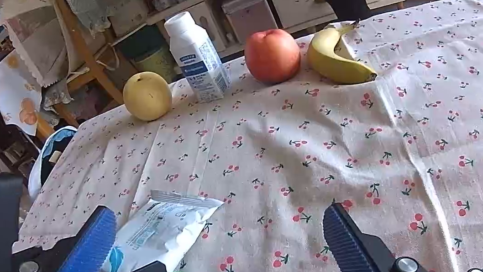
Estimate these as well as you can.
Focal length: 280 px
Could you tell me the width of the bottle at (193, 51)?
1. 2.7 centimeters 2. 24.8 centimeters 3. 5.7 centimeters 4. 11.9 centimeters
3
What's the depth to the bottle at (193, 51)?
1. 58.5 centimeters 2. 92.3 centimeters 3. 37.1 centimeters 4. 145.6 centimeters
3
